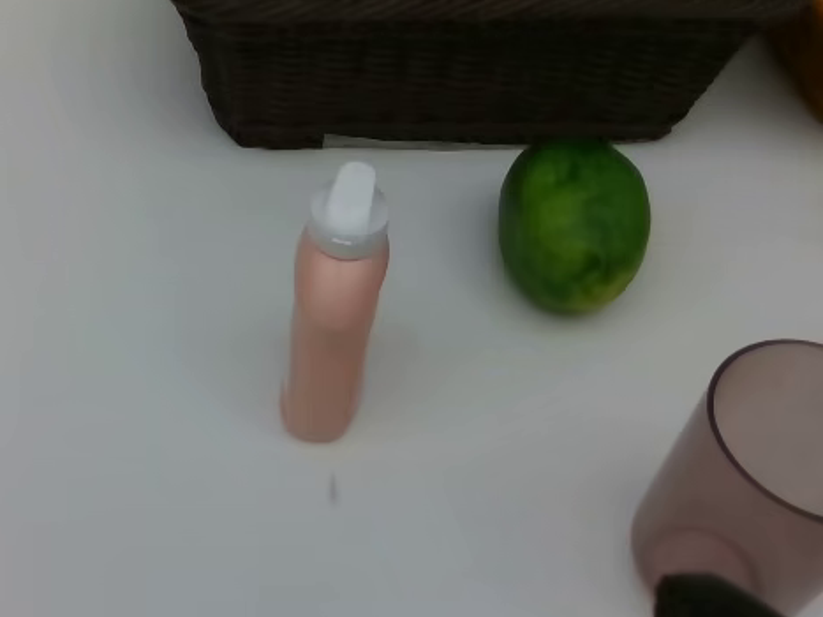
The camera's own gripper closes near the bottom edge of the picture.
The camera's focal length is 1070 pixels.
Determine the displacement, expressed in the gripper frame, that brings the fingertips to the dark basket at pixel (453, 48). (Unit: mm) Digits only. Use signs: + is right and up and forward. +81, +13, +393
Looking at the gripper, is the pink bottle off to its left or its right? right
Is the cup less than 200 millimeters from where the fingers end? no
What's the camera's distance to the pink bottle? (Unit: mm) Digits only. 370
